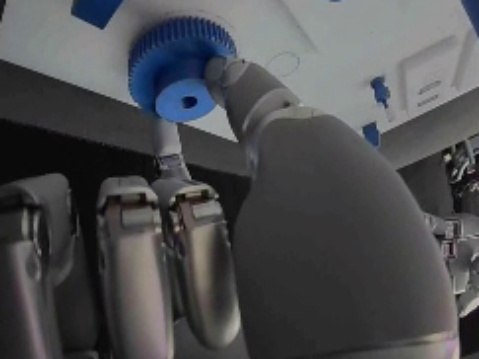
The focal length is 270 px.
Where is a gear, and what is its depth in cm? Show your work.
Position in the image: (180, 68)
Edges: (156, 114), (197, 17)
Apparent span = √((197 - 156)² + (114 - 17)²) = 105 px
Real span ≈ 4.6 cm
Distance = focal length × real span / apparent span = 270 × 4.6 / 105 = 11.8 cm
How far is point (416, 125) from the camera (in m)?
0.367
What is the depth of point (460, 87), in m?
0.239
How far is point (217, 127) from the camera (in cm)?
21.5
